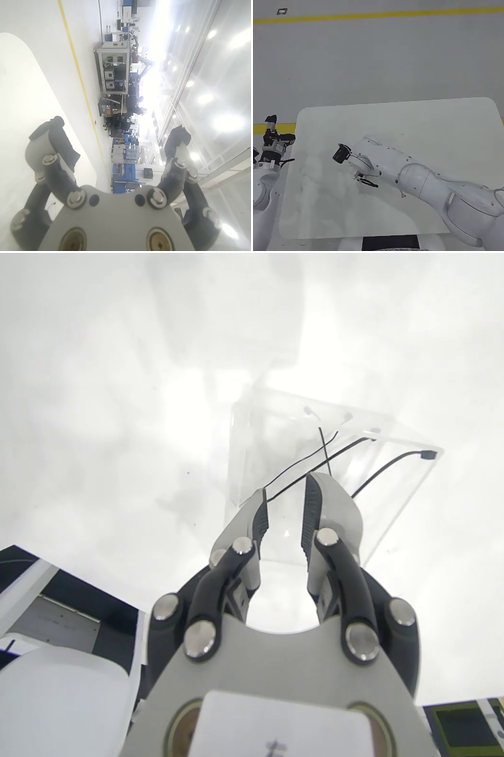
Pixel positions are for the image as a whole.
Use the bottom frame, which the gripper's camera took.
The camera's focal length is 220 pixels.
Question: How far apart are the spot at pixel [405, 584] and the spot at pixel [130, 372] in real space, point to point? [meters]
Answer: 0.278 m

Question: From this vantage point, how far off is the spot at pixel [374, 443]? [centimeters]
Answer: 12.2 cm

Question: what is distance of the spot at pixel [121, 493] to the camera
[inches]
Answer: 6.9 in

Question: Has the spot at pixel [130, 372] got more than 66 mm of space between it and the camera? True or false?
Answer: true

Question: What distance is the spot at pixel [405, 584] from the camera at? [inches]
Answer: 7.9 in

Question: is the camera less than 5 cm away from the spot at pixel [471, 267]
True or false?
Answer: false

